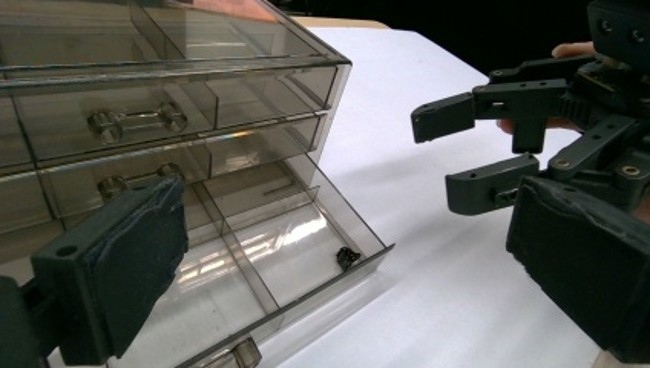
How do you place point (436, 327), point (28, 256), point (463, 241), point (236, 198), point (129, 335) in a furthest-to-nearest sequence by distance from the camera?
1. point (463, 241)
2. point (236, 198)
3. point (436, 327)
4. point (28, 256)
5. point (129, 335)

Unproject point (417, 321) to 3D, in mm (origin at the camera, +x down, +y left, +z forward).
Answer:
(84, -57, 203)

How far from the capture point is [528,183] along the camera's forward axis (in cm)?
8.3

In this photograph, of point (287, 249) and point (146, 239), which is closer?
point (146, 239)

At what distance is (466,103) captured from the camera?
208 mm

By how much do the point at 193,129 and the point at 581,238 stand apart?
0.493ft

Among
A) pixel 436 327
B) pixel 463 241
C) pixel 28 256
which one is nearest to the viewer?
pixel 28 256

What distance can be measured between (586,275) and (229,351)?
5.27 inches

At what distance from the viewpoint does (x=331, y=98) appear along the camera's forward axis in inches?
8.01

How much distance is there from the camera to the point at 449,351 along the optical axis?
195mm

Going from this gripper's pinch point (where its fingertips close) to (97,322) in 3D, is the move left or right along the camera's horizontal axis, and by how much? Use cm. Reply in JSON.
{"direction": "left", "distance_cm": 5.1}

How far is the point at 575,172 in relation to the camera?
5.61 inches

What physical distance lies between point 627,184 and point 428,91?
1.198 feet

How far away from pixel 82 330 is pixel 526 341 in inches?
9.77

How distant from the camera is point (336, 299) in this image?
0.198m

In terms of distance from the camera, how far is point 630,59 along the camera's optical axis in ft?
0.550

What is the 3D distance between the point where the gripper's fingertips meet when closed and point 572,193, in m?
0.059

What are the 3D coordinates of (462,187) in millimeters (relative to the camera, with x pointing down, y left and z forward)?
(2, -65, 157)

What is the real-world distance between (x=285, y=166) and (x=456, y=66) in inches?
18.82

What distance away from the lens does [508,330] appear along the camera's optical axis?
0.218m

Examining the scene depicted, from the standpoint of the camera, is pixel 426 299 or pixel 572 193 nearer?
pixel 572 193

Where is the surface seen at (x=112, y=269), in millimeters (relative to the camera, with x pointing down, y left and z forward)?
(16, 40, 62)

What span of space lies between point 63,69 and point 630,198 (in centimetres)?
22.4

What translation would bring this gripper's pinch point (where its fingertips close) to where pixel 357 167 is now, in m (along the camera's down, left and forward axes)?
(-0.017, -0.020, 0.186)

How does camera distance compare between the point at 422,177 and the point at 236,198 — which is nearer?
the point at 236,198

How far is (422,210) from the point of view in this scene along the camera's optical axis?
0.280 m

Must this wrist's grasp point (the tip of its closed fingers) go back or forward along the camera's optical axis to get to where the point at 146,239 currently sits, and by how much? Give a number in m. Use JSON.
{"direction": "back", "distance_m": 0.039}
